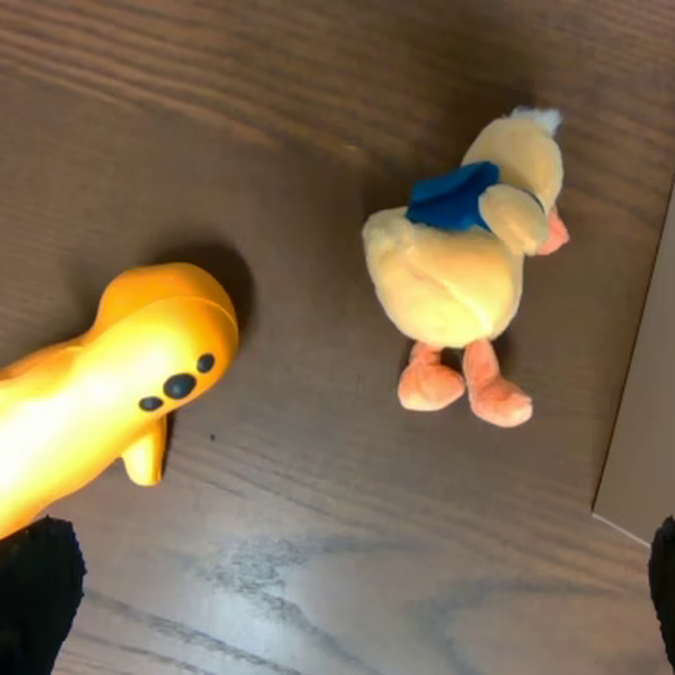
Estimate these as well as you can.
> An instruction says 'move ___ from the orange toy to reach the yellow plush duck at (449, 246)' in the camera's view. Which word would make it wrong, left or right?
left
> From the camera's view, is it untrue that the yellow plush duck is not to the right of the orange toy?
yes
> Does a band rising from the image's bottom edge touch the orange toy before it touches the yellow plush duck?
yes
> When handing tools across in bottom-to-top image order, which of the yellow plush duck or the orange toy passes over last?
the yellow plush duck
